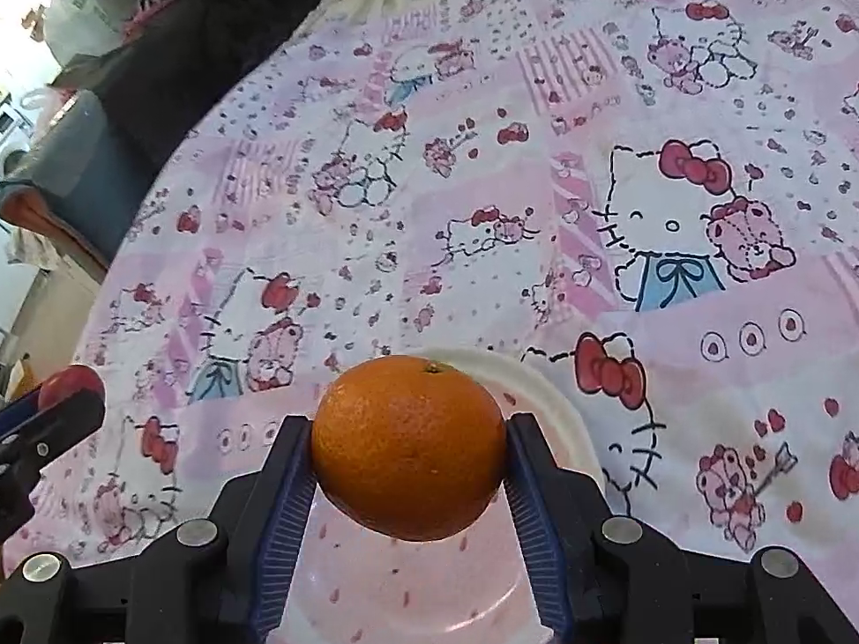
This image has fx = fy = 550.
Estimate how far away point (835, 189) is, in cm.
24.9
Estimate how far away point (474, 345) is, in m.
0.324
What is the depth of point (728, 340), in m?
0.243
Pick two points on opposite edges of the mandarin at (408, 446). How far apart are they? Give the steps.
Real span ≈ 4.0 cm
Edges: (315, 415), (501, 478)
Apparent span = √((501 - 315)² + (478 - 415)²) = 196 px
